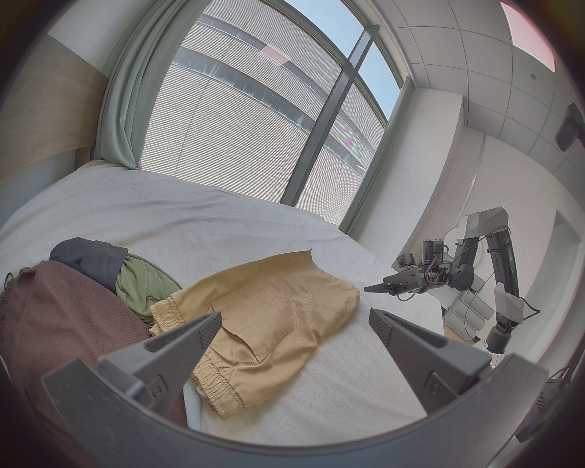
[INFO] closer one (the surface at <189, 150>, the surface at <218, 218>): the surface at <218, 218>
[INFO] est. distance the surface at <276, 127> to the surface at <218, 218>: 1033 millimeters
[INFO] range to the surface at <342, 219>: 2133 millimeters
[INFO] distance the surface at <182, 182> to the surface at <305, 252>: 826 millimeters
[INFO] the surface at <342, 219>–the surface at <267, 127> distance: 1502 millimeters
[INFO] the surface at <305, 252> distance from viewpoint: 521 millimeters
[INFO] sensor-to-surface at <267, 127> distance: 1122 millimeters
